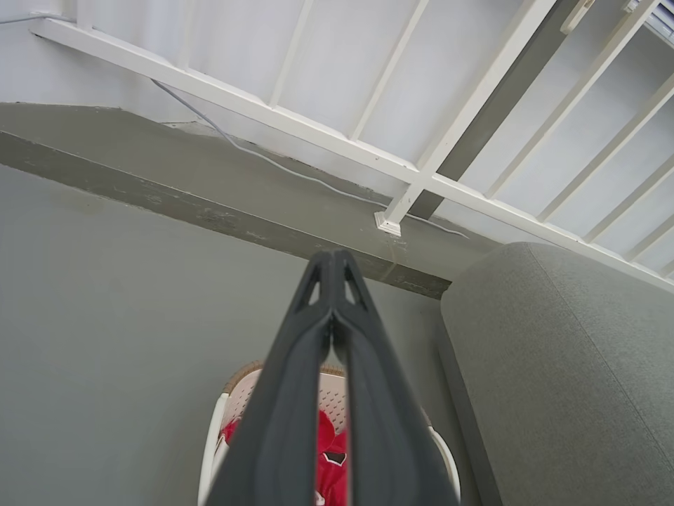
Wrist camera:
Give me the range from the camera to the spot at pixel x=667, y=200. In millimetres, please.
approx. 985 millimetres
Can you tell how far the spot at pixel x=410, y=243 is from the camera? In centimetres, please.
approx. 92.8 centimetres
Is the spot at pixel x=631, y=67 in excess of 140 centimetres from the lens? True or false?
false
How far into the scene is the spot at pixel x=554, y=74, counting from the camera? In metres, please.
approx. 0.876 metres
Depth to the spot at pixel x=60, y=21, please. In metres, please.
approx. 0.567 metres
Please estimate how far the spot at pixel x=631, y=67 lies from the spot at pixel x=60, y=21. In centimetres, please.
approx. 123.6 centimetres
